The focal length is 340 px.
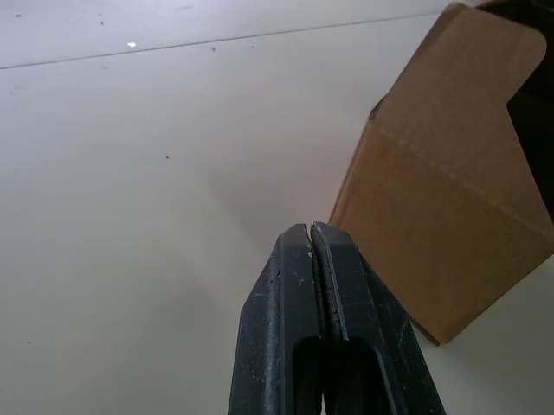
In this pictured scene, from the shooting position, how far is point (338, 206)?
132mm

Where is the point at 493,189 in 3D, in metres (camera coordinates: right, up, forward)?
(0.062, 0.004, 0.097)

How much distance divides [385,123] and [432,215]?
3.4cm

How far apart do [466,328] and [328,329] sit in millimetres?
109

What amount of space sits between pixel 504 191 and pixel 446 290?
4.4 centimetres

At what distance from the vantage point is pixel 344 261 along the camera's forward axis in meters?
0.070

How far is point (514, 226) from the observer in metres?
0.096

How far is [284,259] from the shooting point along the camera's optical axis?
0.072m

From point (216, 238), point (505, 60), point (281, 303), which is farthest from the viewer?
point (216, 238)

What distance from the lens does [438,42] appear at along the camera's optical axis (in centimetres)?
10.2

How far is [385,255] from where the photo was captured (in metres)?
0.125

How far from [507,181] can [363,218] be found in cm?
4.6

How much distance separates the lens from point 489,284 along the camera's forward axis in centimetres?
11.0

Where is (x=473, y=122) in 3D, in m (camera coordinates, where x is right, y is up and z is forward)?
(0.058, 0.024, 0.100)

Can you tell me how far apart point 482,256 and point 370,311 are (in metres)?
0.066

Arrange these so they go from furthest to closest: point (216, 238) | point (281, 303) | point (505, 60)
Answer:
1. point (216, 238)
2. point (505, 60)
3. point (281, 303)

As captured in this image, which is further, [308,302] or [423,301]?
[423,301]

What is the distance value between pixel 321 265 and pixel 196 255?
80 mm

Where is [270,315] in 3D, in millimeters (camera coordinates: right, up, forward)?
(-1, -21, 63)

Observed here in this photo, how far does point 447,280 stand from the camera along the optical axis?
0.119 metres

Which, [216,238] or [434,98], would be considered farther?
[216,238]

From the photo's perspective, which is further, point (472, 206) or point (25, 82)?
point (25, 82)

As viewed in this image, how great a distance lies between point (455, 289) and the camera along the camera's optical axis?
119 mm
